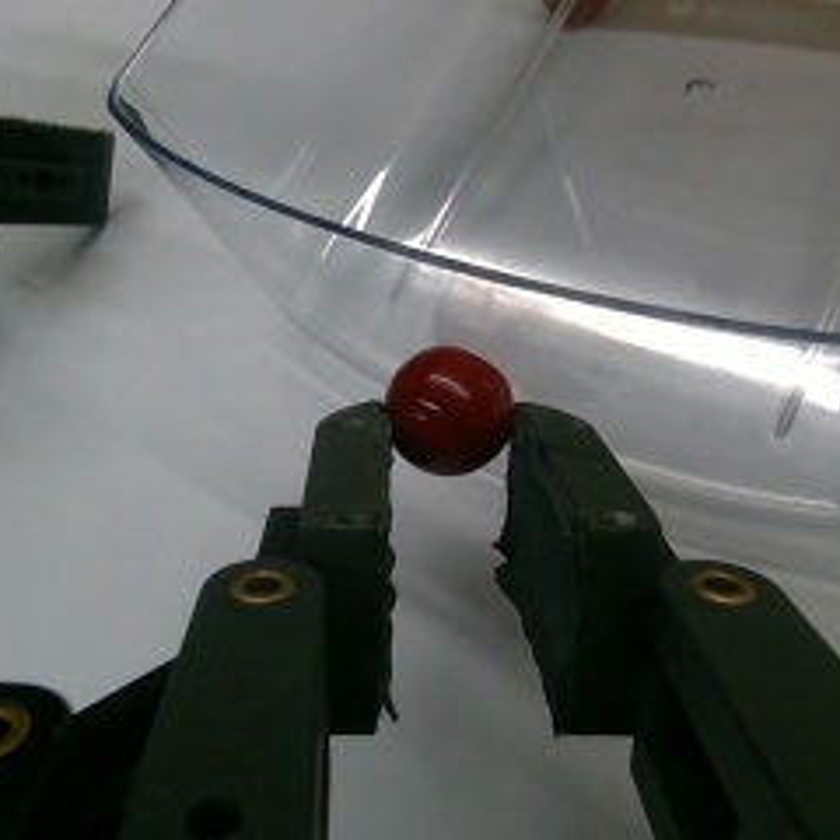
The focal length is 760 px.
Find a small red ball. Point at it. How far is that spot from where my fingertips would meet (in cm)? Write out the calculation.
Where the fingertips would meet: pixel (447, 463), depth: about 11.2 cm
Small red ball: pixel (446, 400), depth: about 9.4 cm
Forward = object depth - fingertip depth = 9.4 - 11.2 = -1.8 cm
Right of the fingertips: about -0.2 cm
Down from the fingertips: about -0.9 cm
Distance = sqrt(forward^2 + right^2 + down^2) = sqrt((-1.8)^2 + (-0.2)^2 + (-0.9)^2) = 2.0 cm
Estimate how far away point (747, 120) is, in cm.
16.5
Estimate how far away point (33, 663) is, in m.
0.140
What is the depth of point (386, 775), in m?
0.114
